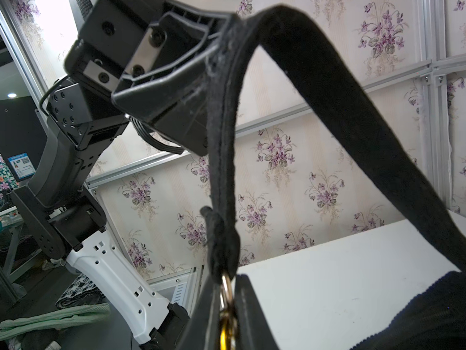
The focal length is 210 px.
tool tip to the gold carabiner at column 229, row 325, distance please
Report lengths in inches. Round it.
1 in

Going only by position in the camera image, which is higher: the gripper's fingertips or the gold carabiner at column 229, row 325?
the gripper's fingertips

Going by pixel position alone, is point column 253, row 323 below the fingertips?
yes

